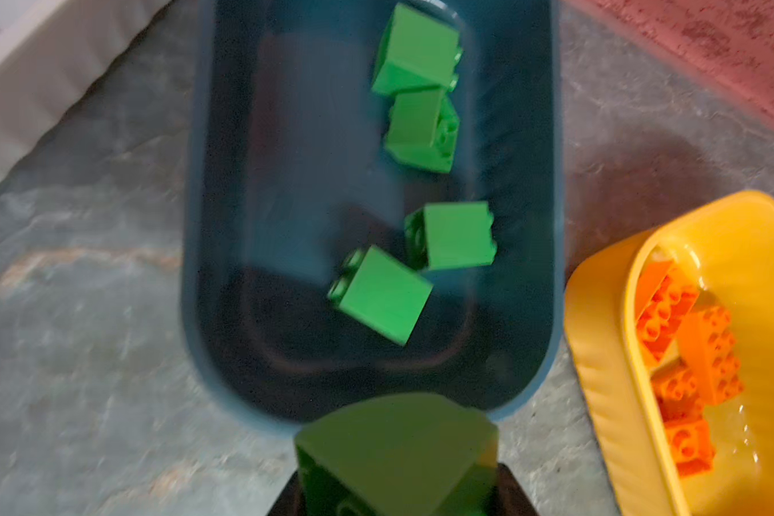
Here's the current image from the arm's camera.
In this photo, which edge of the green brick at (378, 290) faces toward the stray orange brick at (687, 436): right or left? right
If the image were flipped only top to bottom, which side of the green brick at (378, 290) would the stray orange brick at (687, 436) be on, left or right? right
